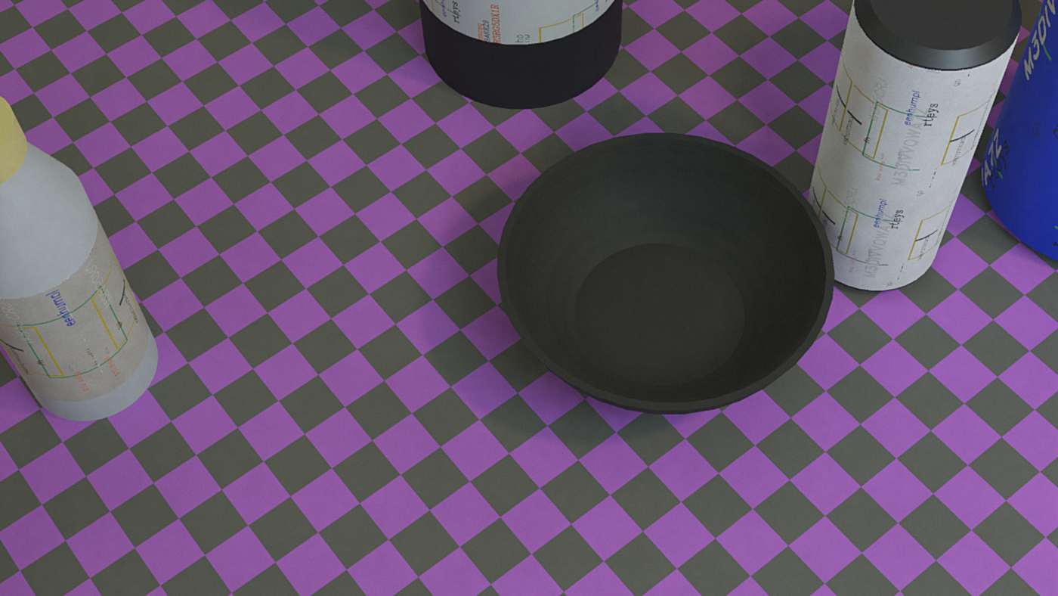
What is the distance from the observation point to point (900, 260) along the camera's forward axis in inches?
20.91

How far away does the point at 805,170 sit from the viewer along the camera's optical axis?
0.586 m

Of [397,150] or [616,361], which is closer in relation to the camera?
[616,361]

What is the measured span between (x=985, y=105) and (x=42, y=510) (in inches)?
14.04

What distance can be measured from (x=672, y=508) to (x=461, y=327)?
0.109 metres

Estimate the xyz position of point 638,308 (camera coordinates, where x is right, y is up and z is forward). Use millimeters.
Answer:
(42, -4, 547)

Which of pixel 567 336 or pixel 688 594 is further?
pixel 567 336

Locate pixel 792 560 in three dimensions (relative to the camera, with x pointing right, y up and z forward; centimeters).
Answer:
(9.1, -9.1, 49.3)

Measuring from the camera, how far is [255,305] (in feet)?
1.825

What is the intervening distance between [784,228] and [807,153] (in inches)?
2.54

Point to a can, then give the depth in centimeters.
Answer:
(905, 130), 46.9 centimeters

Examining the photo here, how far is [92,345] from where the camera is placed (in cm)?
49.5

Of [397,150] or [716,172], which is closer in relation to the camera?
[716,172]

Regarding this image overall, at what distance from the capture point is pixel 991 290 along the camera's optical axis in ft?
1.811

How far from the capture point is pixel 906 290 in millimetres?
553

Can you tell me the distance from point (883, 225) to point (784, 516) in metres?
0.111

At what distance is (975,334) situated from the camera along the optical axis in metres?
0.541

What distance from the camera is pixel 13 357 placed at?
0.500 m
